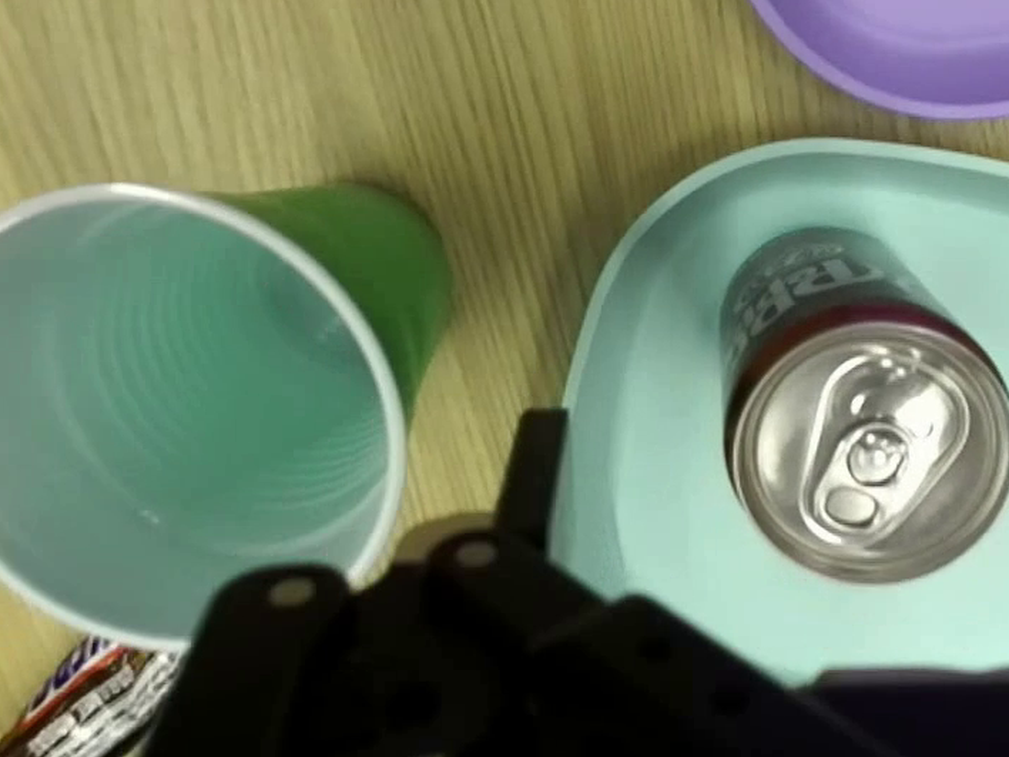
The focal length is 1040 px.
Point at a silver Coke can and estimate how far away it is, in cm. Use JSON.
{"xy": [871, 441], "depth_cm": 19.8}
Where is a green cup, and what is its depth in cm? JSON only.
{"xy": [174, 341], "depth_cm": 26.1}
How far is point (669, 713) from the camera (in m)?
0.082
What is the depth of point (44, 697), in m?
0.325
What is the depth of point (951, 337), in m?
0.194
